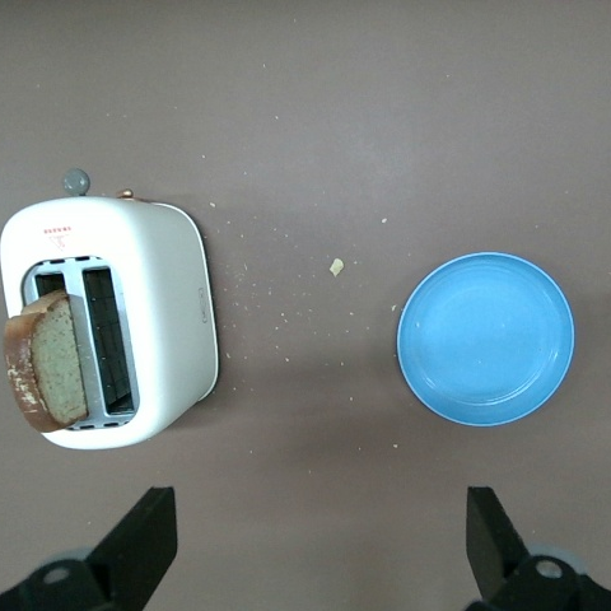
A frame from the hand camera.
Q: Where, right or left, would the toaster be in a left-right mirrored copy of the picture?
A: right
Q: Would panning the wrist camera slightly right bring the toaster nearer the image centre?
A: no
